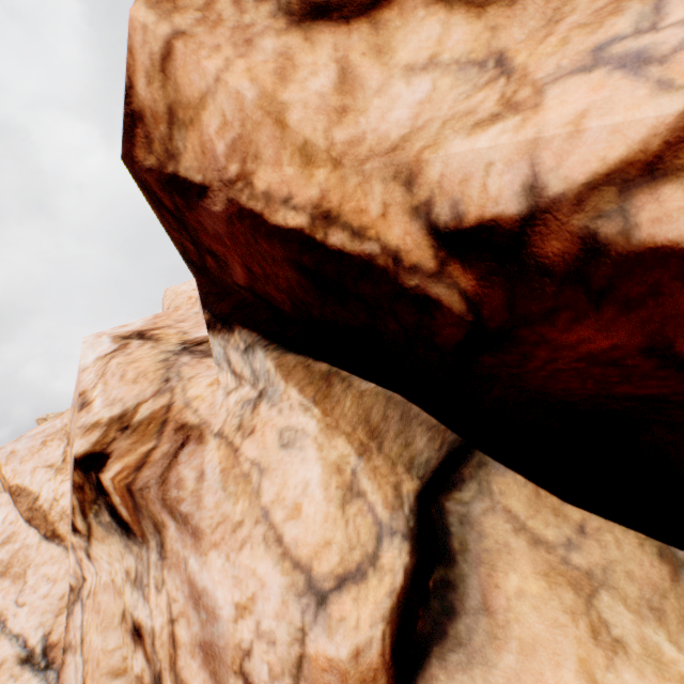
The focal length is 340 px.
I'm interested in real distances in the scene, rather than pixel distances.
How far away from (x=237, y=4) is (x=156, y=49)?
2.90ft

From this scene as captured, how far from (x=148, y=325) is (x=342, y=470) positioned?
6136mm

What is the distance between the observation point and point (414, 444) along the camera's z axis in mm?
4223

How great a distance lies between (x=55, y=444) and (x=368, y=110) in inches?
642

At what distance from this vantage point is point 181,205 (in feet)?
12.8

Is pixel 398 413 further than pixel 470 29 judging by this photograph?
Yes

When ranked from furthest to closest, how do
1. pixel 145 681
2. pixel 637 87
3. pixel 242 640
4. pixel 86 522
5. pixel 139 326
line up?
pixel 139 326
pixel 86 522
pixel 145 681
pixel 242 640
pixel 637 87

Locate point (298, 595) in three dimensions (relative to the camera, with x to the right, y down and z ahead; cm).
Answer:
(-38, 221, 298)

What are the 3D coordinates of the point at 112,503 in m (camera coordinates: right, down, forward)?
(-3.11, 2.20, 4.64)

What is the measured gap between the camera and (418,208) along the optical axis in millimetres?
2916

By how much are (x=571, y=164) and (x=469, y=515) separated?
11.6 ft

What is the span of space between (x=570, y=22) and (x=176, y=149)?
365 centimetres

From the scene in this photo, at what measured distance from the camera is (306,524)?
10.8 feet

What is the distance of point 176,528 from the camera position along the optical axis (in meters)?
4.15

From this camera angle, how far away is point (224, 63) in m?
3.22

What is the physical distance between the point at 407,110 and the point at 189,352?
17.5 feet

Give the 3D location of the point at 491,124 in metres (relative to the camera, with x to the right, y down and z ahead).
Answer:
(1.11, -1.62, 2.55)

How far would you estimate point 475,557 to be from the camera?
142 inches

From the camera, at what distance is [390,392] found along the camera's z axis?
4270mm

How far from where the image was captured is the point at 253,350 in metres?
4.79

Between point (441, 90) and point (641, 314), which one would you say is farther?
point (441, 90)

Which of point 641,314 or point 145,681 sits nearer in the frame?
point 641,314

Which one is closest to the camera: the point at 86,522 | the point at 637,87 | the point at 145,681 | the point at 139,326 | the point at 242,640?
the point at 637,87
